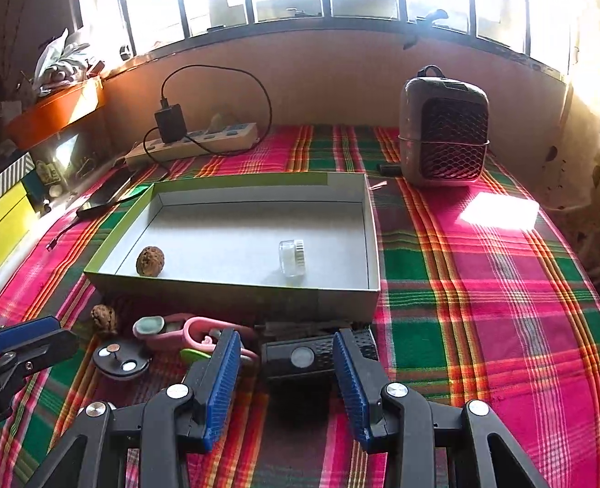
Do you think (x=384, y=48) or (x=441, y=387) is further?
(x=384, y=48)

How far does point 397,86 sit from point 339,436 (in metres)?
0.538

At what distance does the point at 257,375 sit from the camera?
161 millimetres

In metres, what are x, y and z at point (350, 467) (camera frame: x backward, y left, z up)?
(-0.114, -0.029, -0.117)

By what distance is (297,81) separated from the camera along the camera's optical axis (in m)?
0.471

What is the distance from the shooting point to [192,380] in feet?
0.258

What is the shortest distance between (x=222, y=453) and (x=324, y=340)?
90mm

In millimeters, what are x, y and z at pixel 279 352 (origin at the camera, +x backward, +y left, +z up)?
(-149, 11, -60)

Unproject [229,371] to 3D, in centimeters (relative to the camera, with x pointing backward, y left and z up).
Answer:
(-9.2, 2.5, -4.6)

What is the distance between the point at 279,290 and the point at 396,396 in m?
0.108

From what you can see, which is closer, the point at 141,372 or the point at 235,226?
the point at 141,372

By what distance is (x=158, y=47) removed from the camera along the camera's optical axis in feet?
1.426

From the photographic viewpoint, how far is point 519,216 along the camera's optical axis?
270 mm

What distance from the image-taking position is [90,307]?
206mm

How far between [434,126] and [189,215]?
0.285m

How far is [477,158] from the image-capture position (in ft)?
0.924

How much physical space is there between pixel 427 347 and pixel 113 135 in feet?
2.451

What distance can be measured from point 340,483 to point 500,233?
0.277 meters

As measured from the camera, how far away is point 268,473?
113 mm

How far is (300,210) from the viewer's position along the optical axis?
0.285 m

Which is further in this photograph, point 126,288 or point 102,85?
point 102,85

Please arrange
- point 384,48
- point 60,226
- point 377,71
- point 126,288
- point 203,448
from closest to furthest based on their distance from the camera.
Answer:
point 203,448, point 126,288, point 60,226, point 384,48, point 377,71

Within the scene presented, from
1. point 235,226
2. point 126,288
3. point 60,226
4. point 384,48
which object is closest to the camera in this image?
point 126,288
